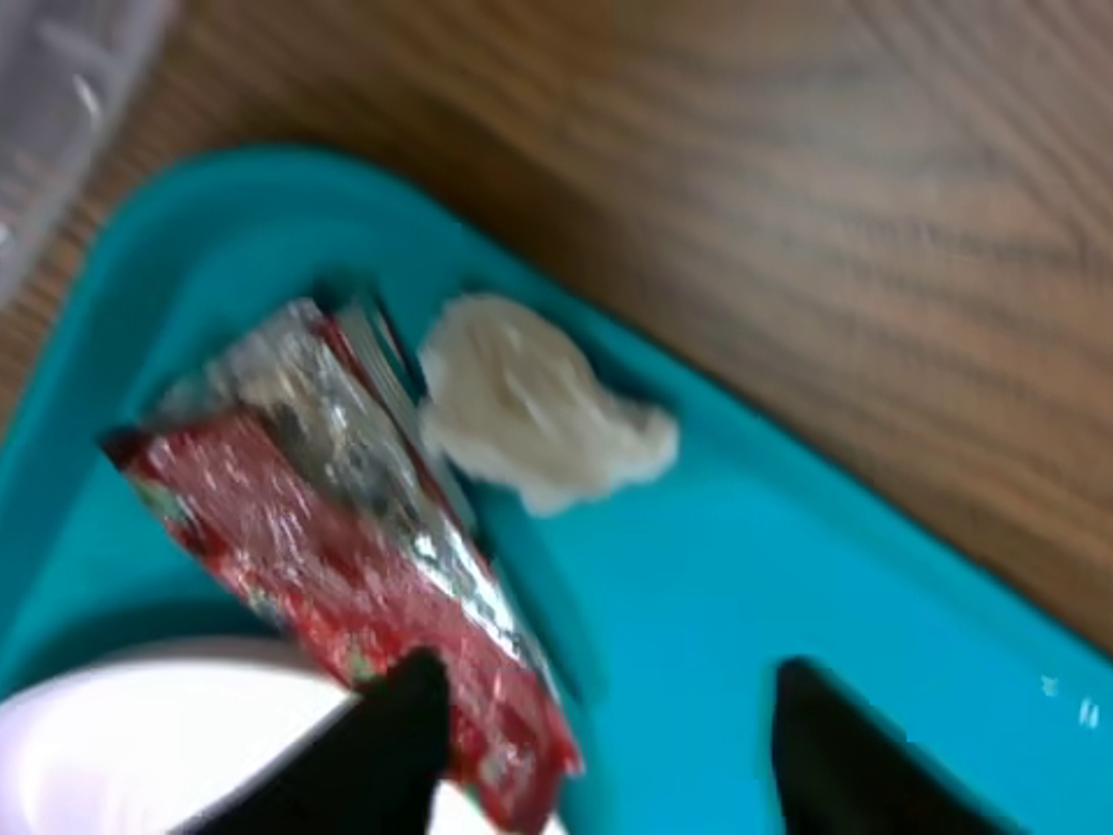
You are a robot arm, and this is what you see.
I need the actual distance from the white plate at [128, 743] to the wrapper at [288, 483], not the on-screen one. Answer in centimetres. about 11.7 cm
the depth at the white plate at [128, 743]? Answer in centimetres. about 20.7 cm
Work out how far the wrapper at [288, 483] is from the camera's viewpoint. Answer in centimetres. about 15.2 cm
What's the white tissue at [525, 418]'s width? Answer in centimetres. about 3.1 cm
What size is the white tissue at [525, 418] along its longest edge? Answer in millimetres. about 51 mm
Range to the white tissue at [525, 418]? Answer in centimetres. about 14.7 cm
